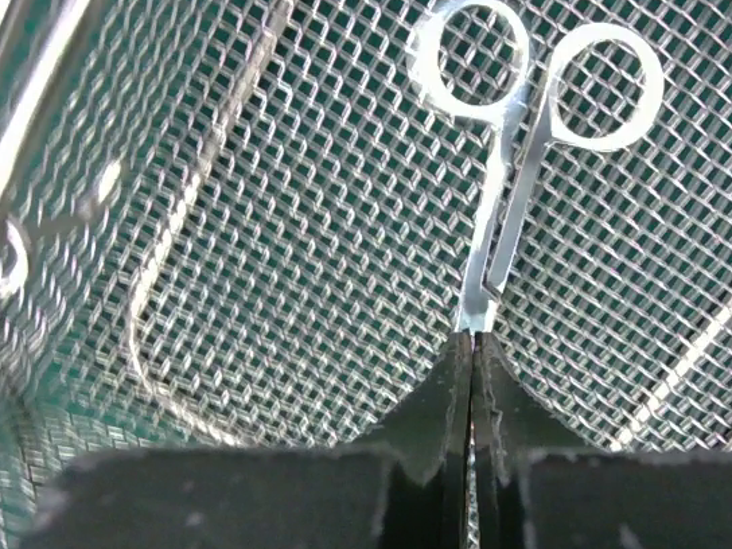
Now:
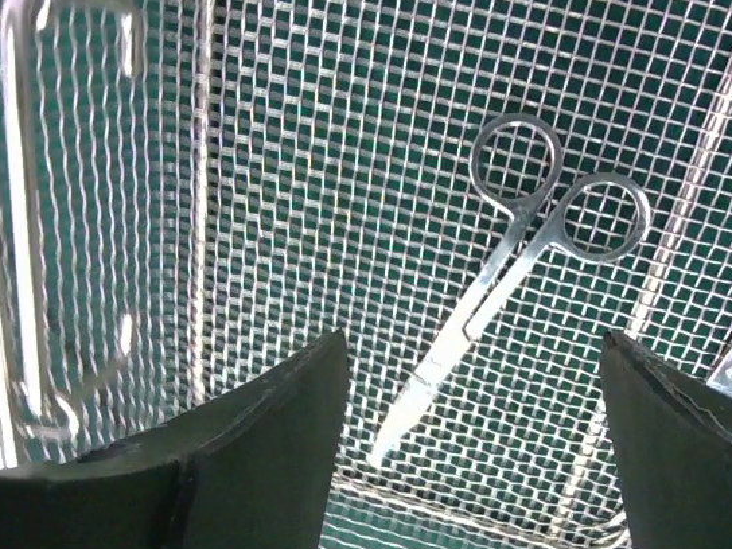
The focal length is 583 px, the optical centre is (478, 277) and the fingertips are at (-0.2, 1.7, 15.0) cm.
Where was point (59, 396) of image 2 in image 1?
[13, 224]
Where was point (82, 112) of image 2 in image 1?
out of view
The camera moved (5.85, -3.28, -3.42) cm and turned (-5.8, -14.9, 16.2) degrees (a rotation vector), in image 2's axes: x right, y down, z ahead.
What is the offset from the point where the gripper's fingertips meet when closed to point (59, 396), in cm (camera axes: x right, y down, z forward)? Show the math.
Same point in image 1: (13, 224)
Lens distortion: small
Corrected for the turn = (13, 224) rotated by (5.8, 14.9, -16.2) degrees = (215, 271)
Shift in x = 215 - 59 = 156 px
Pixels from centre = 215 - 478 = -263 px
Depth = (focal length * move right - pixels from centre * move ahead) / shift = (583 * 5.85 - (-263) * (-3.42)) / 156 = (3410.55 - 899.46) / 156 = 2511.09 / 156 = 16.1 cm
Right of the camera = (x - centre x) * depth / focal length = (59 - 478) * 16.1 / 583 = -11.6 cm
Down from the camera = (y - centre y) * depth / focal length = (396 - 277) * 16.1 / 583 = 3.3 cm
From the fingertips = (right, down, depth) - fingertips = (-11.6, 3.3, 16.1) - (-0.2, 1.7, 15.0) = (-11.4, 1.6, 1.1) cm
Would closing now pinch that exact spot? no
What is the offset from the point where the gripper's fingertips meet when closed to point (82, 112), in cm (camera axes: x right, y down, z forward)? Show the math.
Same point in image 1: out of view, so can't triangulate
Estimated depth: about 14.3 cm
Right of the camera = (x - centre x) * depth / focal length = (82 - 478) * 14.3 / 583 = -9.7 cm
Down from the camera = (y - centre y) * depth / focal length = (112 - 277) * 14.3 / 583 = -4.0 cm
From the fingertips = (right, down, depth) - fingertips = (-9.7, -4.0, 14.3) - (-0.2, 1.7, 15.0) = (-9.5, -5.7, -0.7) cm
Would closing now pinch that exact spot? no
